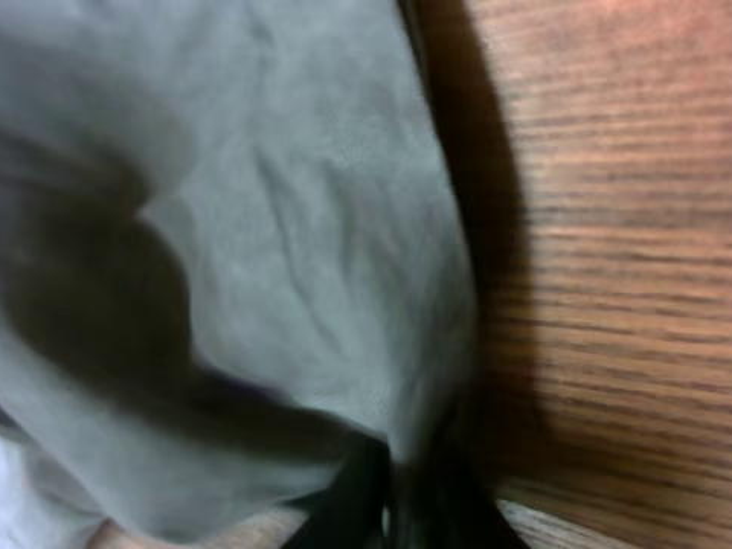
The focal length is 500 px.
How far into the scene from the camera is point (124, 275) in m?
0.127

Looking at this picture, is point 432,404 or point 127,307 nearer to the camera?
point 432,404

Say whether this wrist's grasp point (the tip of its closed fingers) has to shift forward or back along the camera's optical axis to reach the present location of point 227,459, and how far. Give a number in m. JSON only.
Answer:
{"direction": "forward", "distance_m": 0.024}

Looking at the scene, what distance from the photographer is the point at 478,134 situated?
7.7cm

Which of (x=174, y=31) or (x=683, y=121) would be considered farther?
(x=174, y=31)

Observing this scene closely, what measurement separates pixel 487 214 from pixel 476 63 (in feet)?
0.076

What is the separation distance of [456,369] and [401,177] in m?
0.034

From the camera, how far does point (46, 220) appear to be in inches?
5.22

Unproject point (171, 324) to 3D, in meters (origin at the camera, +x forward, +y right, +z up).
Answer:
(0.124, -0.047, -0.012)

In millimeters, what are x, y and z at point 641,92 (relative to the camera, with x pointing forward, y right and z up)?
(62, 36, 24)

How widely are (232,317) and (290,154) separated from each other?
40 mm

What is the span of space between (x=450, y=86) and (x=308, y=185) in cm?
3.1

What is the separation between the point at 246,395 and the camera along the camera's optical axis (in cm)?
11.6

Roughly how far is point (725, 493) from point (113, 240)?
0.442 ft

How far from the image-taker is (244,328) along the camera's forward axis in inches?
4.31

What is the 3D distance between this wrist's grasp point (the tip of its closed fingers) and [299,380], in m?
0.027

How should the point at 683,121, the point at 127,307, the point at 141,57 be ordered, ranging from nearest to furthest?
the point at 683,121, the point at 141,57, the point at 127,307

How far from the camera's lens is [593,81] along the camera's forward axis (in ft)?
0.214

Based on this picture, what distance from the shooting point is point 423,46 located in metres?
0.078

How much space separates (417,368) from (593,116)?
1.93 inches

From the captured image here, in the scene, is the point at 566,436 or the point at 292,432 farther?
the point at 292,432

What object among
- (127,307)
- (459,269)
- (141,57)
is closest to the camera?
(459,269)

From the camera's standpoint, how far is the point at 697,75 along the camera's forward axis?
0.191 feet

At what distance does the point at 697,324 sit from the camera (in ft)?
0.214

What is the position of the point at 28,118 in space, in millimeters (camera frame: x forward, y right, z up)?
(126, -82, 38)

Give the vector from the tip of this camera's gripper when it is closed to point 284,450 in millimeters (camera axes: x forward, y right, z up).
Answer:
(15, -25, -4)

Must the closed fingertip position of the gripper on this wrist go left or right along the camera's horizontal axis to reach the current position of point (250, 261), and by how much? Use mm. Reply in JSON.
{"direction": "left", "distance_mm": 31}
